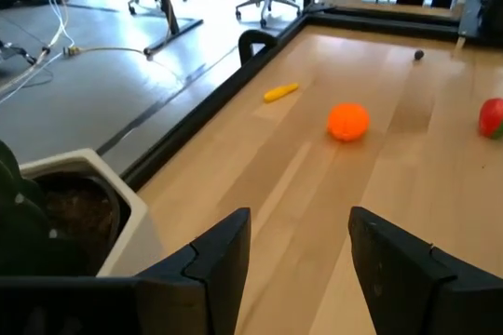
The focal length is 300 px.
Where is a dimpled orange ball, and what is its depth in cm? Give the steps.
Pixel: (347, 117)
Edge pixels: (328, 122), (369, 122)
Size in the image = 369 - 328 = 41 px
True size ≈ 5.1 cm
Distance = focal length · true size / size in the image = 300 · 5.1 / 41 = 37.3 cm
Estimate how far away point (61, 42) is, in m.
2.74
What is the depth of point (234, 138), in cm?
41.1
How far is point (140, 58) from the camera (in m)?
2.44
